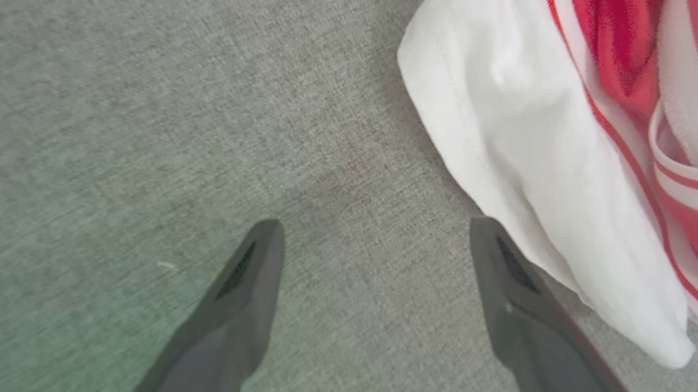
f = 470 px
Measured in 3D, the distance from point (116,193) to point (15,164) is 2.3 cm.
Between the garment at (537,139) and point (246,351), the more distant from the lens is the garment at (537,139).
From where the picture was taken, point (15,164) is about 11.4 cm away.
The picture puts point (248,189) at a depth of 12.8 cm.
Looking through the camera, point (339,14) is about 14.2 cm away.
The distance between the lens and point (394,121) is 14.3 cm.
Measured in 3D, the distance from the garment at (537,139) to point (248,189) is 8.4 cm.
